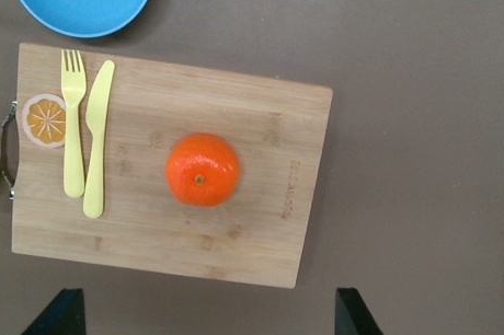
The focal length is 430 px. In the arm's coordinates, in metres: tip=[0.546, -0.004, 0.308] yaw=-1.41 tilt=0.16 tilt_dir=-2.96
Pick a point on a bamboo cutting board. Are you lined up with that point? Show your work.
Bamboo cutting board: at (248, 239)
Going straight down, the gripper lands at: (226, 127)
Error right in the picture ≈ 0.020 m
Error up in the picture ≈ -0.130 m
Picture right, in the arm's axes = (cos(yaw), sin(yaw)) = (cos(-1.41), sin(-1.41)) = (0.160, -0.987)
Picture up, in the arm's axes = (-sin(yaw), cos(yaw)) = (0.987, 0.160)
Move = error right * picture right + error up * picture up = 0.020 * (0.160, -0.987) + (-0.130) * (0.987, 0.160) = (-0.125, -0.041) m
Goal = tip + move = (0.546, -0.004) + (-0.125, -0.041) = (0.421, -0.045) m
Length of the move = sqrt((-0.125)^2 + (-0.041)^2) = 0.132 m
Lined up (within 0.02 m)? 0.132 >= 0.02, so no
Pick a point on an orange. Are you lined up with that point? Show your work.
Orange: at (204, 162)
Going straight down, the gripper lands at: (226, 127)
Error right in the picture ≈ -0.021 m
Error up in the picture ≈ -0.021 m
Picture right, in the arm's axes = (cos(yaw), sin(yaw)) = (cos(-1.41), sin(-1.41)) = (0.160, -0.987)
Picture up, in the arm's axes = (-sin(yaw), cos(yaw)) = (0.987, 0.160)
Move = error right * picture right + error up * picture up = -0.021 * (0.160, -0.987) + (-0.021) * (0.987, 0.160) = (-0.024, 0.017) m
Goal = tip + move = (0.546, -0.004) + (-0.024, 0.017) = (0.522, 0.013) m
Length of the move = sqrt((-0.024)^2 + 0.017^2) = 0.029 m
Lined up (within 0.02 m)? 0.029 >= 0.02, so no
